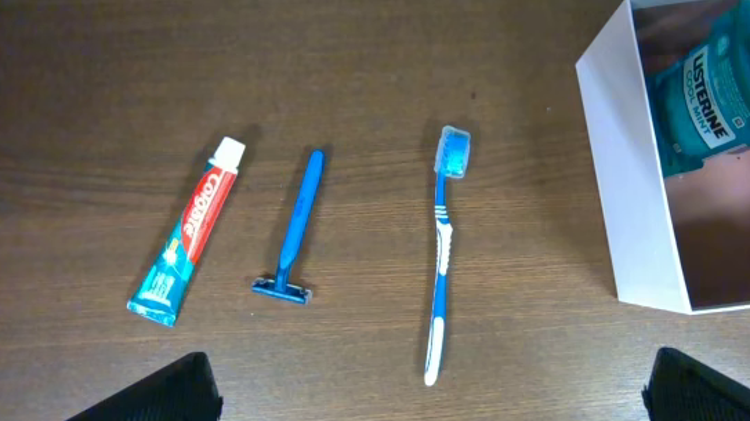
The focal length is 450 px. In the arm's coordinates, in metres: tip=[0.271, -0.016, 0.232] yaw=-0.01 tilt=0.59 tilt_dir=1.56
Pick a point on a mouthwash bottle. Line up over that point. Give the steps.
Mouthwash bottle: at (741, 97)
Spot straight below the gripper: (432, 305)
Error right in the image ≈ 0.157 m
Error up in the image ≈ 0.114 m
Image right, in the arm's axes = (cos(yaw), sin(yaw)) = (cos(-0.01), sin(-0.01)) = (1.000, -0.010)
Image up, in the arm's axes = (-sin(yaw), cos(yaw)) = (0.010, 1.000)
Move = error right × image right + error up × image up = 0.157 × (1.000, -0.010) + 0.114 × (0.010, 1.000) = (0.158, 0.112) m
Goal = tip + move = (0.271, -0.016) + (0.158, 0.112) = (0.429, 0.096) m
Distance to move = √(0.158² + 0.112²) = 0.194 m
Lined up before the move (within 0.02 m)? 0.194 ≥ 0.02, so no
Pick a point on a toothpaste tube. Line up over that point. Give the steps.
Toothpaste tube: at (156, 300)
Spot straight below the gripper: (432, 305)
Error right in the image ≈ -0.198 m
Error up in the image ≈ 0.001 m
Image right, in the arm's axes = (cos(yaw), sin(yaw)) = (cos(-0.01), sin(-0.01)) = (1.000, -0.010)
Image up, in the arm's axes = (-sin(yaw), cos(yaw)) = (0.010, 1.000)
Move = error right × image right + error up × image up = -0.198 × (1.000, -0.010) + 0.001 × (0.010, 1.000) = (-0.198, 0.003) m
Goal = tip + move = (0.271, -0.016) + (-0.198, 0.003) = (0.073, -0.013) m
Distance to move = √((-0.198)² + 0.003²) = 0.198 m
Lined up before the move (within 0.02 m)? 0.198 ≥ 0.02, so no
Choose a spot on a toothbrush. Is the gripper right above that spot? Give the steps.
Toothbrush: at (455, 145)
Spot straight below the gripper: (432, 305)
Error right in the image ≈ 0.015 m
Error up in the image ≈ 0.117 m
Image right, in the arm's axes = (cos(yaw), sin(yaw)) = (cos(-0.01), sin(-0.01)) = (1.000, -0.010)
Image up, in the arm's axes = (-sin(yaw), cos(yaw)) = (0.010, 1.000)
Move = error right × image right + error up × image up = 0.015 × (1.000, -0.010) + 0.117 × (0.010, 1.000) = (0.016, 0.117) m
Goal = tip + move = (0.271, -0.016) + (0.016, 0.117) = (0.287, 0.101) m
Distance to move = √(0.016² + 0.117²) = 0.118 m
Lined up (within 0.02 m)? 0.118 ≥ 0.02, so no
